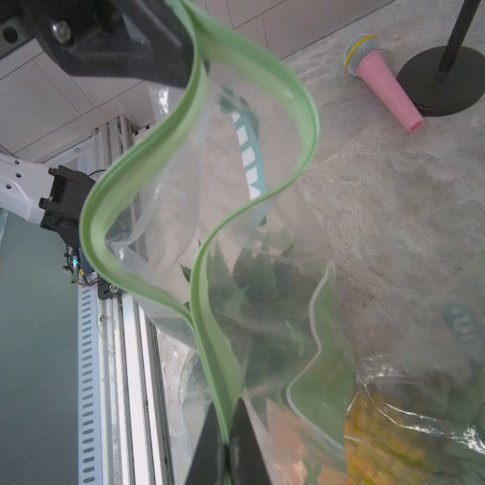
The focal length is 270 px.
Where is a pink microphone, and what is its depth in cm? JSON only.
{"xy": [364, 63], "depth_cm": 42.7}
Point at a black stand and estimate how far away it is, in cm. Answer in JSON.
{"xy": [445, 76], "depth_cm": 40.0}
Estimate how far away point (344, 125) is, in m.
0.445
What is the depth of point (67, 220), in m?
0.379
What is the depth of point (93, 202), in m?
0.106
